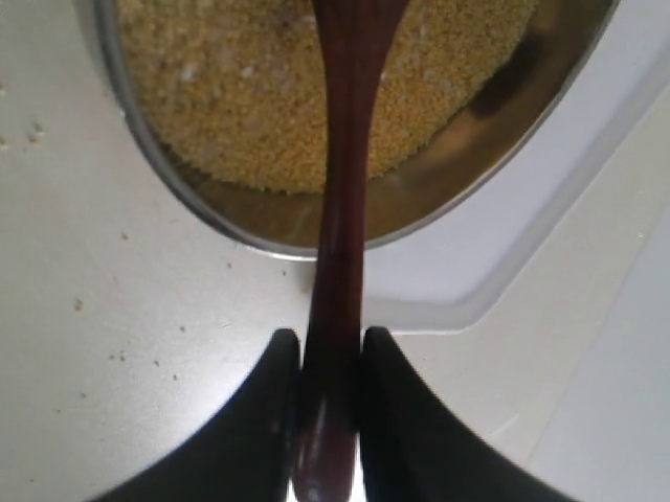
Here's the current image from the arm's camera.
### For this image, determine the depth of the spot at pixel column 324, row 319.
About 10.7 centimetres.

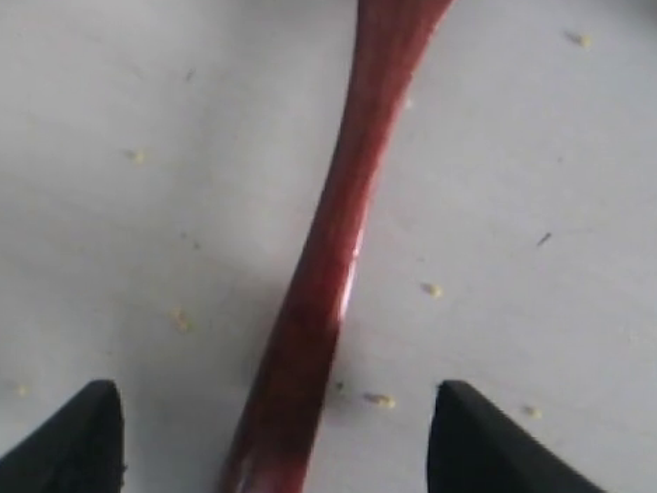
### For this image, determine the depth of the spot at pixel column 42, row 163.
About 12.2 centimetres.

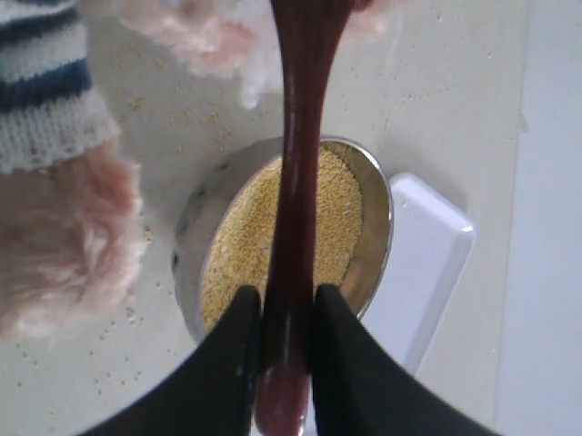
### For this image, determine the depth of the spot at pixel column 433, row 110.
About 39.3 centimetres.

